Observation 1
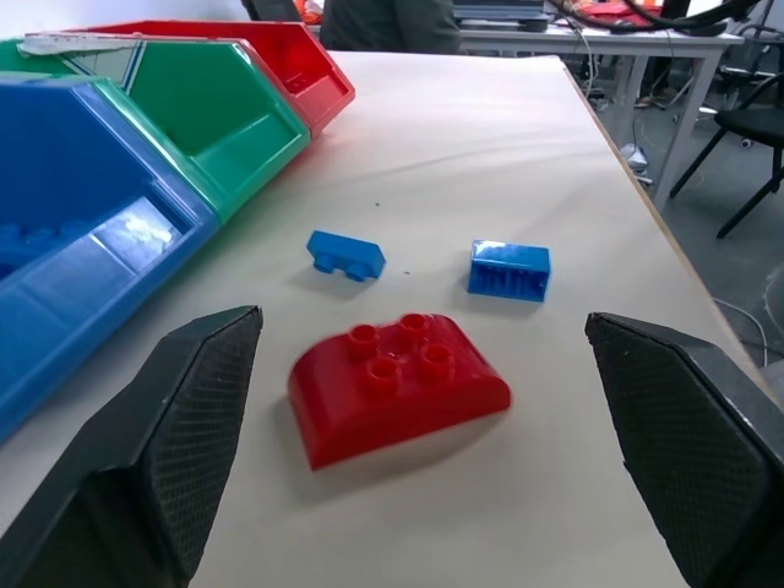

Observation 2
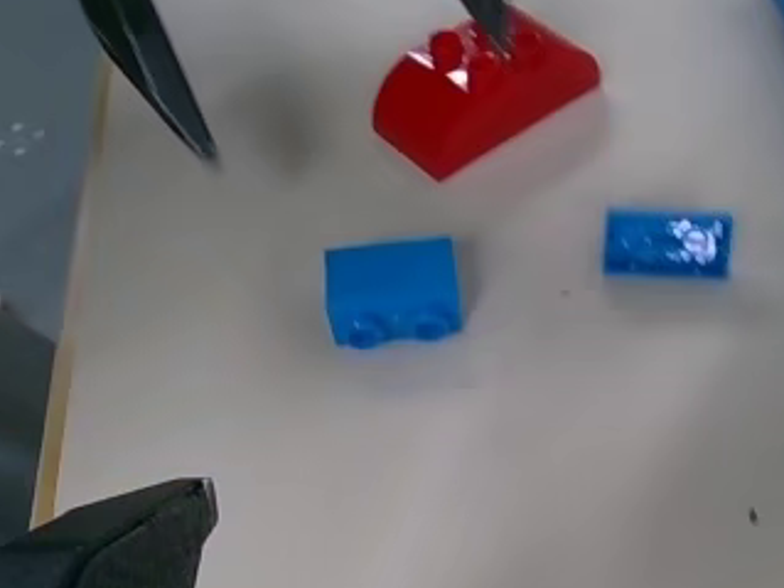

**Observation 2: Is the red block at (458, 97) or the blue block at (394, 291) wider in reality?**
The red block.

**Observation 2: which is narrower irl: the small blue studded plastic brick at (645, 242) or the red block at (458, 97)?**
The small blue studded plastic brick.

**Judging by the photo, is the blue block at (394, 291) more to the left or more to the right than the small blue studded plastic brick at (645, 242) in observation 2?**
Left.

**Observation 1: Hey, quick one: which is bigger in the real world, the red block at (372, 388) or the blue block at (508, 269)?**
The red block.

